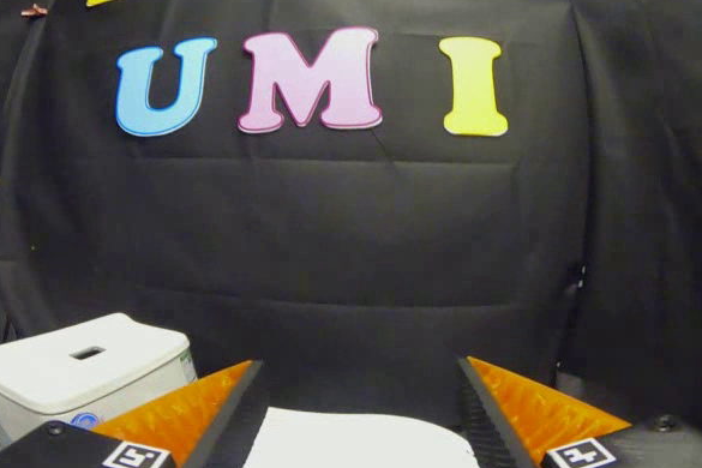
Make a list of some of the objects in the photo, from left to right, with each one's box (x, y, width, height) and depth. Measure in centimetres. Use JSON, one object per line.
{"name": "blue letter U", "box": [116, 37, 100, 100], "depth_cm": 93.6}
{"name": "pink letter M", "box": [239, 28, 143, 105], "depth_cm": 95.0}
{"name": "yellow letter I", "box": [439, 37, 69, 100], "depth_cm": 93.5}

